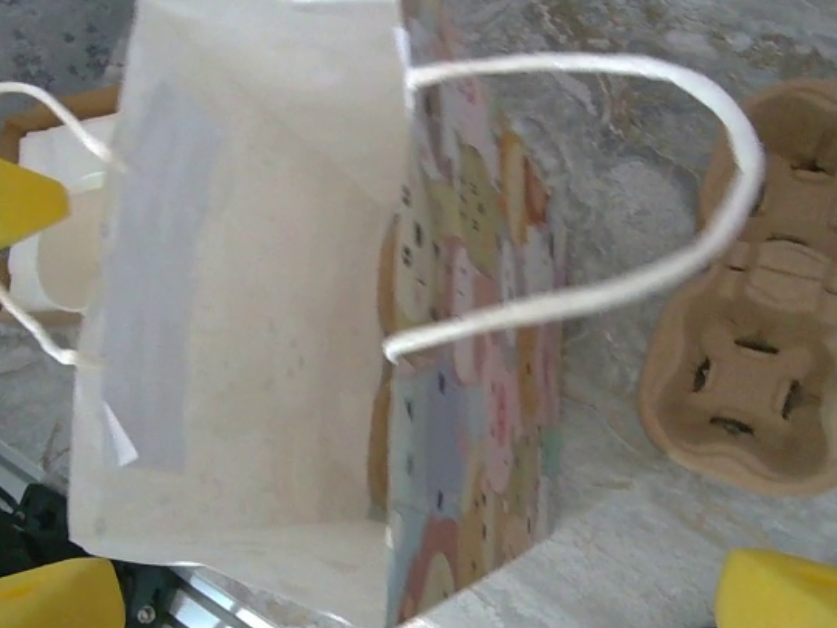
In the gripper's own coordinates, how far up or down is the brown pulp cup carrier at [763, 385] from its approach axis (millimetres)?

The gripper should go 84 mm down.

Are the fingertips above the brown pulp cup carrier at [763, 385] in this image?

No.

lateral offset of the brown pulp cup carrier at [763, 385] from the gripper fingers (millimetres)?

Approximately 191 mm right.

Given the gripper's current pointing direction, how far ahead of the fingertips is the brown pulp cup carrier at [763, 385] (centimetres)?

22.0 cm forward.

